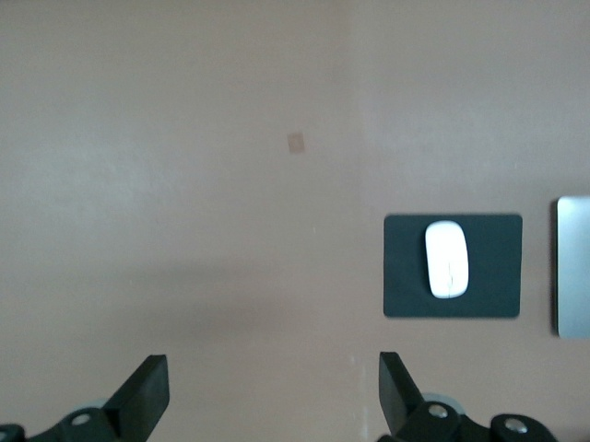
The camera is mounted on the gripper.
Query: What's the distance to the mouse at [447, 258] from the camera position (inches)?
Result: About 20.8 in.
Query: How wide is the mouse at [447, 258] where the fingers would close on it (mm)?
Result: That'd be about 61 mm.
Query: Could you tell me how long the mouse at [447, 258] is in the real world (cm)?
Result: Around 11.6 cm, longest side.
